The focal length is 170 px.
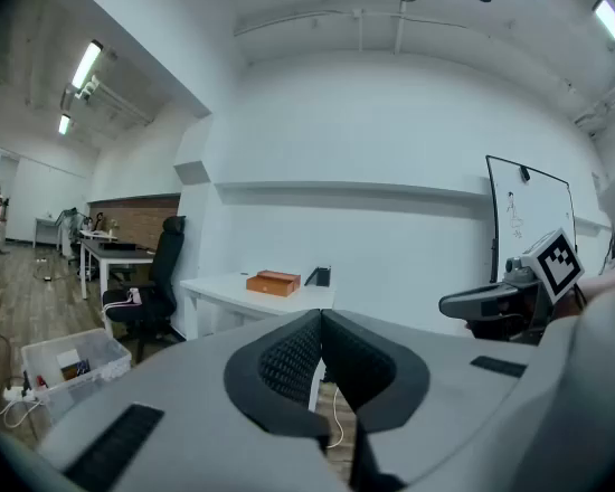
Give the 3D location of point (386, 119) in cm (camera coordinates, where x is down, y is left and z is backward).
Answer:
(-109.5, -67.4, -113.1)

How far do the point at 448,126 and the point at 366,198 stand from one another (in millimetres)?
1061

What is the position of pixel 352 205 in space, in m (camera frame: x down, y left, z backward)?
(-0.340, -0.377, -1.344)

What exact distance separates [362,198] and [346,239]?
38.0 cm

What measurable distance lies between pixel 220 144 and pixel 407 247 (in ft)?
6.569

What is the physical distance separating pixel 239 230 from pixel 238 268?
0.363 m

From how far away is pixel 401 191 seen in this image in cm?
121.5

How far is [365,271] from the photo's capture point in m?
1.298

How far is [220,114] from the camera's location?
1.372m

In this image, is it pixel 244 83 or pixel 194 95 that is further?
pixel 244 83

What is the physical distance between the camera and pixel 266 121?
54.75 inches

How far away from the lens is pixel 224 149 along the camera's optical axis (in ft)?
4.874

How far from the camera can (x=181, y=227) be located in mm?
1465

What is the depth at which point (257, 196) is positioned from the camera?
1.554m

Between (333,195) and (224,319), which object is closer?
(333,195)

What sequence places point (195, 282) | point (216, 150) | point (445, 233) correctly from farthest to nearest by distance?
point (216, 150)
point (445, 233)
point (195, 282)

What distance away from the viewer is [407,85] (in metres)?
1.078

